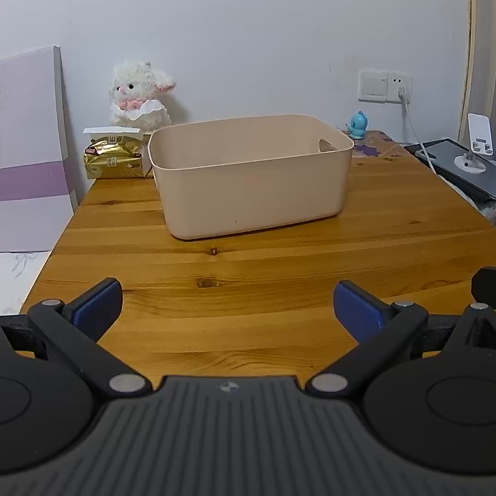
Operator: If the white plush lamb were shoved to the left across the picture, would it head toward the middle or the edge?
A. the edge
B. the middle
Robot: A
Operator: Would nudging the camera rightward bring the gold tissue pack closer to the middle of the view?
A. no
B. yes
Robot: A
